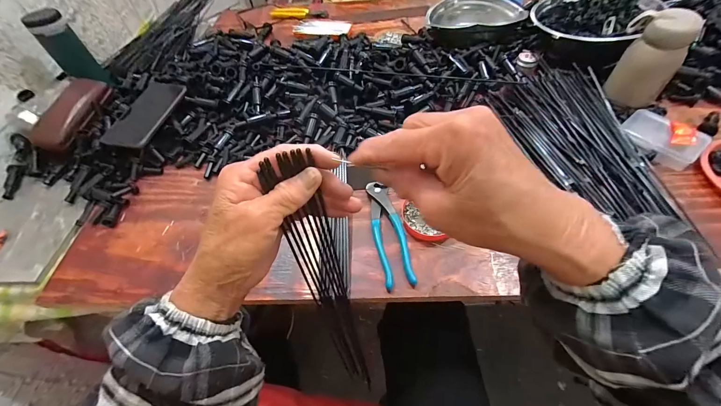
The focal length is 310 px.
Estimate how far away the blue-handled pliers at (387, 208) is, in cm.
43.5
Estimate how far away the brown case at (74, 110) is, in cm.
56.6
